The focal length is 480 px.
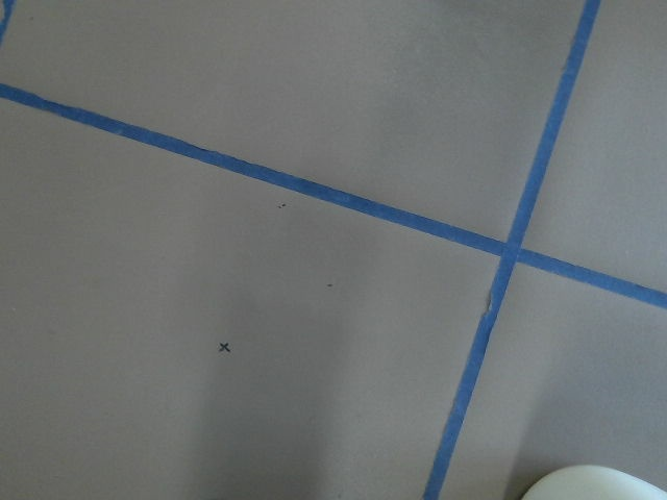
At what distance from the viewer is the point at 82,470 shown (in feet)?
1.11

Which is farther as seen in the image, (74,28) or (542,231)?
(74,28)

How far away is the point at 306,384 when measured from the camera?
33.2 cm

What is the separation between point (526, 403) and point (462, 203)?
142 mm

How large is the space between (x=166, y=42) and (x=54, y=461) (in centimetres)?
30.9

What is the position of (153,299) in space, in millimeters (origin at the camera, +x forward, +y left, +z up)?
(339, 127, -36)

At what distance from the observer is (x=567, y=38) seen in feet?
1.08

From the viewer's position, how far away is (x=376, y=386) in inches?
12.99

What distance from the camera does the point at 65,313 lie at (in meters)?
0.34

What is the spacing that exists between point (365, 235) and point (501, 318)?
0.355 ft

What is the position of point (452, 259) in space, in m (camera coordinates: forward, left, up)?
(0.330, -0.081, -0.008)

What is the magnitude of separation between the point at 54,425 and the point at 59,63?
0.855ft

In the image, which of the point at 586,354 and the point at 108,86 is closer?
the point at 586,354

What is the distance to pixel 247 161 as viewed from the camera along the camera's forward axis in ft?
1.11

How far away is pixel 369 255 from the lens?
0.33 m

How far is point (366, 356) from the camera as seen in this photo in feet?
1.09

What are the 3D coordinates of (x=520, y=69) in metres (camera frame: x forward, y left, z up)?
(0.332, -0.128, 0.123)

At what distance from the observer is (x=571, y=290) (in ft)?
1.07

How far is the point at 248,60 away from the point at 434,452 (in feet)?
0.99

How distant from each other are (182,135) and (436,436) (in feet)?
0.90
